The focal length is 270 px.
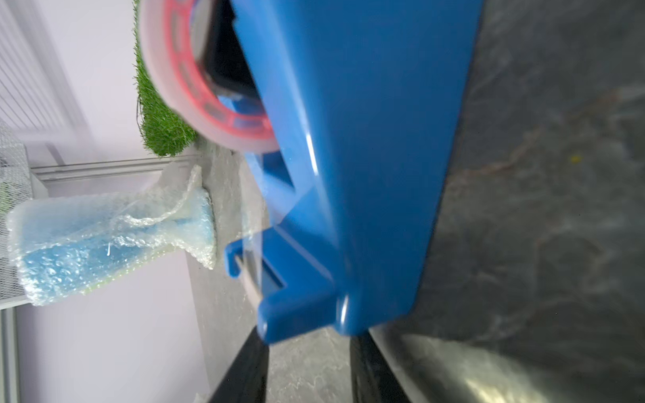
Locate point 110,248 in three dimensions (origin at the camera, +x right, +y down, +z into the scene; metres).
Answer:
(-0.217, 0.045, 0.261)

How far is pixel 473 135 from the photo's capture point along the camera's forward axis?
62mm

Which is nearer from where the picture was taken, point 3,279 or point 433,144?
point 433,144

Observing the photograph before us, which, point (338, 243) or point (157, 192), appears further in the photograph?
point (157, 192)

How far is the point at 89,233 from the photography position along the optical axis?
0.808ft

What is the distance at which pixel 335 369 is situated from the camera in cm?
13.2

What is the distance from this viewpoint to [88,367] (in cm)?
62.0

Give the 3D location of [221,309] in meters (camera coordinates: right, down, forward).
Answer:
(-0.144, 0.141, 0.373)

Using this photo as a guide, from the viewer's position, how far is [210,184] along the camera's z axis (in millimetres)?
309

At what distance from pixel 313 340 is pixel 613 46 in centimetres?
14.7

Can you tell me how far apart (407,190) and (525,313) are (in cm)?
3.4

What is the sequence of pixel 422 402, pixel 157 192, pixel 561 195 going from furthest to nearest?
pixel 157 192, pixel 422 402, pixel 561 195

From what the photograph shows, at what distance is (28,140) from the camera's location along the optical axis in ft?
1.745

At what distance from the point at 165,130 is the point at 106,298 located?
24.13 inches

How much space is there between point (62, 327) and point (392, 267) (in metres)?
0.887

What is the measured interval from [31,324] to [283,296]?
888 millimetres

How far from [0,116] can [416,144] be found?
74.8cm

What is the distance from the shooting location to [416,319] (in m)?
0.084

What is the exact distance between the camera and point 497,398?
6.9 cm

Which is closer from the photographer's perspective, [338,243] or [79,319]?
[338,243]

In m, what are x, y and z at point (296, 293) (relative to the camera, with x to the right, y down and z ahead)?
(-0.007, 0.021, 0.066)

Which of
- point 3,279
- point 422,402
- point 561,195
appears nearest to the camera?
point 561,195

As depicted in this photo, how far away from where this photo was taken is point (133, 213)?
0.885 feet
